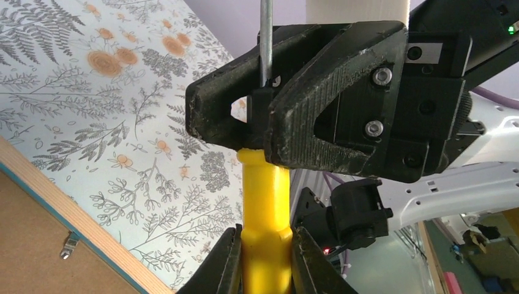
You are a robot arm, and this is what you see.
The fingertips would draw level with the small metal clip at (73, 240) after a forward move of 0.093 meters.
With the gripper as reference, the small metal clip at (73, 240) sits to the left.
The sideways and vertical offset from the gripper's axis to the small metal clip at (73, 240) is 0.161 meters left and 0.093 meters down.
